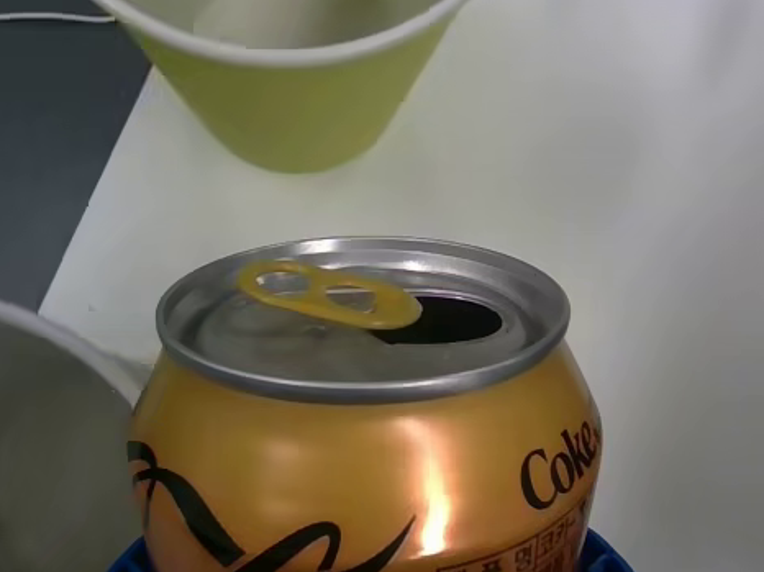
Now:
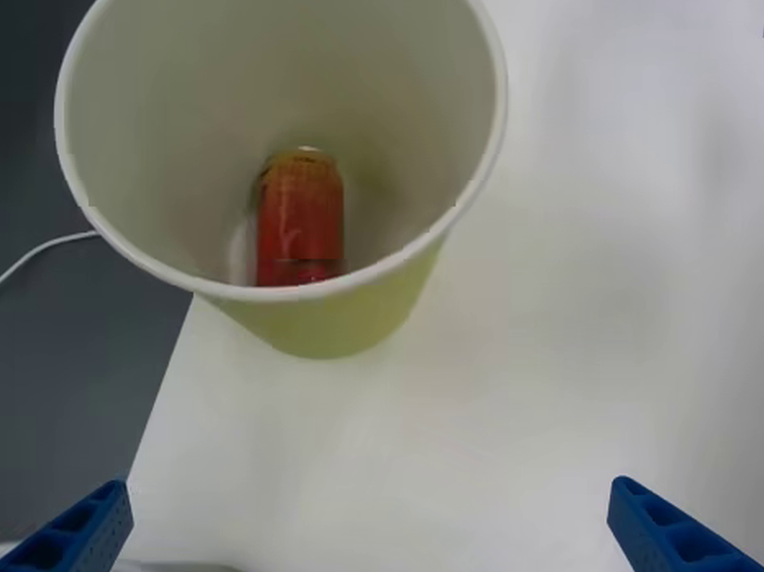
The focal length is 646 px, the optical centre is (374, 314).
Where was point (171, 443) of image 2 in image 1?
[109, 235]
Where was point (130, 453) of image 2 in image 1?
[63, 262]
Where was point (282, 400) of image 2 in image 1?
[234, 207]
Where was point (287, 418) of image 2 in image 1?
[237, 226]
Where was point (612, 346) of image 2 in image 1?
[581, 202]
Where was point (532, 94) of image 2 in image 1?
out of view
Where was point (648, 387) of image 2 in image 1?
[608, 248]
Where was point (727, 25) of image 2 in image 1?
out of view
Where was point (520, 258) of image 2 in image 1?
[506, 94]
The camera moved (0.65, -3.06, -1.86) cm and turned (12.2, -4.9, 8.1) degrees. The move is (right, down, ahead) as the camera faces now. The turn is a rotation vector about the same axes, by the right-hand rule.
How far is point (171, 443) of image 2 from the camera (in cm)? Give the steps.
In image 1: (109, 235)
Lens distortion: small
Without the rotation = (109, 235) rotated by (-12.2, 4.9, -8.1) degrees = (172, 406)
Disparity in y = 406 - 443 = -37 px
Pixels from centre = 406 - 314 = 92 px
Depth = (focal length * move down - pixels from centre * move ahead) / disparity = (646 * (-3.06) - 92 * (-1.86)) / (-37) = (-1976.76 - (-171.12)) / (-37) = -1805.64 / (-37) = 48.8 cm
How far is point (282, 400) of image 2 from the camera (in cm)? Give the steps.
In image 1: (234, 207)
Lens distortion: small
Without the rotation = (234, 207) rotated by (-12.2, 4.9, -8.1) degrees = (288, 362)
Disparity in y = 362 - 400 = -38 px
Pixels from centre = 362 - 314 = 48 px
Depth = (focal length * move down - pixels from centre * move ahead) / disparity = (646 * (-3.06) - 48 * (-1.86)) / (-38) = (-1976.76 - (-89.28)) / (-38) = -1887.48 / (-38) = 49.7 cm
